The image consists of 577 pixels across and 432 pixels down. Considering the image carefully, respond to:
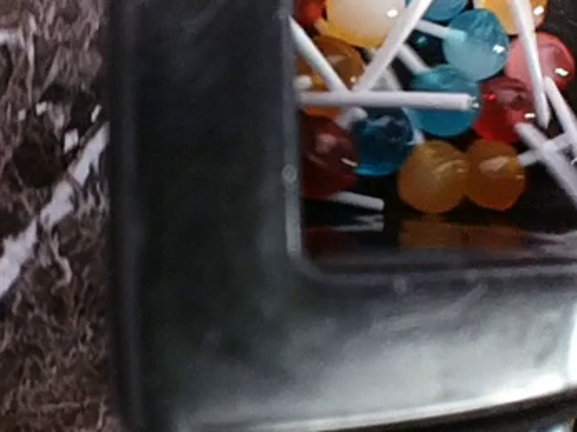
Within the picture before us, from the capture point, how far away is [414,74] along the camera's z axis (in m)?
0.117

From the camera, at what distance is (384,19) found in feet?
0.375

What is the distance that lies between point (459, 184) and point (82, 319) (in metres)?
0.099

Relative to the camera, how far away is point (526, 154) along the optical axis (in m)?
0.127

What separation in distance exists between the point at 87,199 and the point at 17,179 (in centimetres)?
2.0

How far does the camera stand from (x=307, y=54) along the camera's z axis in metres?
0.112

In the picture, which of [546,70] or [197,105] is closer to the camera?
[197,105]

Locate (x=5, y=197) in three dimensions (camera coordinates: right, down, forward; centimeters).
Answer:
(-6.8, -0.5, 12.7)

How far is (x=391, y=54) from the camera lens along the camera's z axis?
0.114 metres

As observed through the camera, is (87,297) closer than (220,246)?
No

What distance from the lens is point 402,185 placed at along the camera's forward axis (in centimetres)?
11.6

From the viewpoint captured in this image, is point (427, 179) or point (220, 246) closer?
point (220, 246)

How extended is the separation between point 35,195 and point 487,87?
0.110 meters

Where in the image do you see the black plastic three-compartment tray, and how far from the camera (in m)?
(212, 162), 0.041 m

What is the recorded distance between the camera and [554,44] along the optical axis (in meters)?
0.129

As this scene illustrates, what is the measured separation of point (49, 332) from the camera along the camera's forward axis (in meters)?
0.135

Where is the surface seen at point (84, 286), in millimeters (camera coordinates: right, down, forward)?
(-53, 18, 142)
